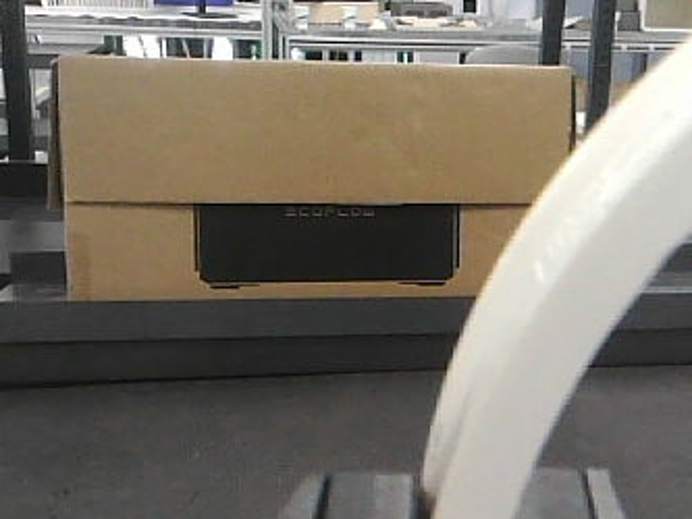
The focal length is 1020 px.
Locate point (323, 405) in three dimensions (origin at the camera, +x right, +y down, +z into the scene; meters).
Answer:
(-0.019, 0.128, 0.901)

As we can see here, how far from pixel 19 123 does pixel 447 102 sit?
1.12 metres

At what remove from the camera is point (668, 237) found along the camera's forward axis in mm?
77

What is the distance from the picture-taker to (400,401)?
0.91 meters

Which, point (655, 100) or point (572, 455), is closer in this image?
point (655, 100)

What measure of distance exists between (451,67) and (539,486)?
846 mm

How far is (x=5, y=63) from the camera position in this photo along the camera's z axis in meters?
1.80

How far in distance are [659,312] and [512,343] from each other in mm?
924

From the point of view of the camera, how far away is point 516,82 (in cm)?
92.5

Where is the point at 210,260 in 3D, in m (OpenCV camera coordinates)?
(-0.121, 0.001, 0.938)

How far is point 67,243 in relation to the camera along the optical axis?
3.014 feet

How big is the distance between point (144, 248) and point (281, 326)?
14.0 cm

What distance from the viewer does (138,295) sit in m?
0.94

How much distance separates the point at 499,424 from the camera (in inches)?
3.22

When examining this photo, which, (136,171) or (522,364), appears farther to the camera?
(136,171)

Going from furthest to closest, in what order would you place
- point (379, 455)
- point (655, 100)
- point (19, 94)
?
point (19, 94) → point (379, 455) → point (655, 100)

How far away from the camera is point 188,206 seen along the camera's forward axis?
92.6cm

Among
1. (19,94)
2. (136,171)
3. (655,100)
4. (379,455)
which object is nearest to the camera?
(655,100)

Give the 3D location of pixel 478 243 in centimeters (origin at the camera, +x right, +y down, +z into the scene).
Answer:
(12.5, -1.5, 95.7)

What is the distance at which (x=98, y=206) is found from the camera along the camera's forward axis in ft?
3.01

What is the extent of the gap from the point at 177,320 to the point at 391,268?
0.20m

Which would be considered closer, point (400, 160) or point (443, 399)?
point (443, 399)
